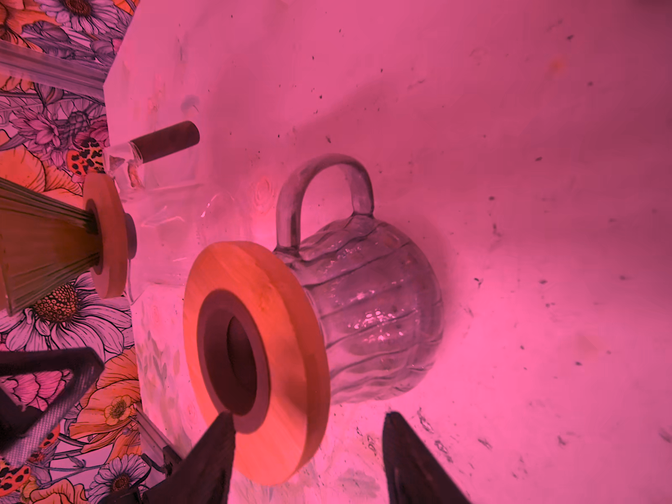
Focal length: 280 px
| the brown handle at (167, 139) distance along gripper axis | 225 mm |
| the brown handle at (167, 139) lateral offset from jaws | Left 128 mm |
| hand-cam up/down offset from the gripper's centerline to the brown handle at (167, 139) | Up 68 mm |
